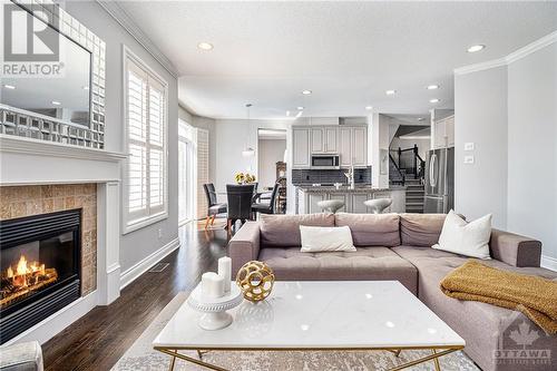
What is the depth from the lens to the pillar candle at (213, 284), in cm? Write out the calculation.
Edges: (212, 271), (212, 297)
Real span parallel to the image plane ≈ 12.2 cm
Span in pixels = 297 − 271 = 26 px
Focal length ≈ 290 px
Depth = focal length × real span ÷ span in pixels = 290 × 12.2 ÷ 26 = 136.1 cm
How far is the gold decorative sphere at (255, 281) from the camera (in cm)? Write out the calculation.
Edges: (255, 260), (255, 303)
Real span parallel to the image plane ≈ 22.4 cm
Span in pixels = 303 − 260 = 43 px
Depth = focal length × real span ÷ span in pixels = 290 × 22.4 ÷ 43 = 151.1 cm
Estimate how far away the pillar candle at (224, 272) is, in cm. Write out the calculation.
Edges: (225, 256), (225, 292)
Real span parallel to the image plane ≈ 18.2 cm
Span in pixels = 292 − 256 = 36 px
Depth = focal length × real span ÷ span in pixels = 290 × 18.2 ÷ 36 = 146.6 cm
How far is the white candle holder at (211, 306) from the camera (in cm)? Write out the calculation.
Edges: (187, 301), (242, 301)
Real span parallel to the image plane ≈ 24.8 cm
Span in pixels = 242 − 187 = 55 px
Depth = focal length × real span ÷ span in pixels = 290 × 24.8 ÷ 55 = 130.8 cm
